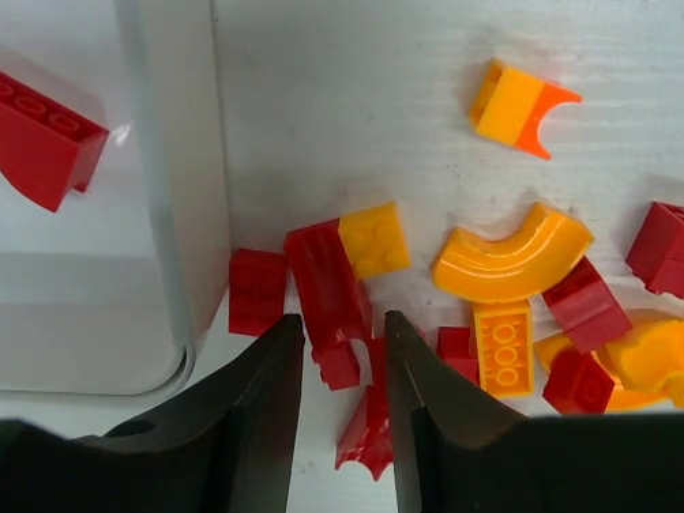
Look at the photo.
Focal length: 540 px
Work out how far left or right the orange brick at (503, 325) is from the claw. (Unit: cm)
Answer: I'd say 4.5 centimeters to the right.
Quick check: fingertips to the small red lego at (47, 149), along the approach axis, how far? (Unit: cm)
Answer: The small red lego at (47, 149): 1.5 centimeters.
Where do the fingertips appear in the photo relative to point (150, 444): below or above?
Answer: In the photo, the fingertips are above point (150, 444).
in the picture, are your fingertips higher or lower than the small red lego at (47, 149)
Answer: In the picture, the fingertips appear lower than the small red lego at (47, 149).
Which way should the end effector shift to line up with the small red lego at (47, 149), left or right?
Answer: Left, no doubt.
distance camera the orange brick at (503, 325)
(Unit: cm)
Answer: Maybe 15.0 centimeters.
